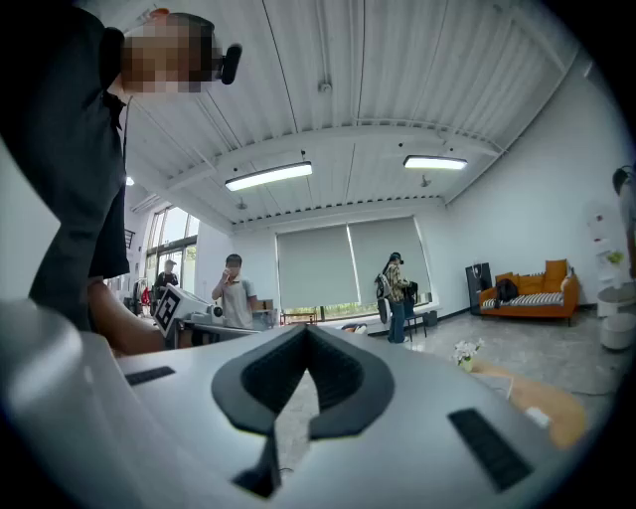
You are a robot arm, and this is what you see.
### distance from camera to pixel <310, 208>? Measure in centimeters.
Pixel <310, 208> sits about 327.5 centimeters away.

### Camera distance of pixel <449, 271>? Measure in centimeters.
I'd estimate 276.2 centimeters.

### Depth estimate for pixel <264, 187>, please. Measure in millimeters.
Roughly 2390 millimeters from the viewpoint.

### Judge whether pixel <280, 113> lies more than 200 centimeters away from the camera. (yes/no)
no

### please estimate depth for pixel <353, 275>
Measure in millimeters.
3185 millimeters from the camera.

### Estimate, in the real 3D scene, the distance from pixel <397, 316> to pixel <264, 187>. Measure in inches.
Looks like 123.7 inches.

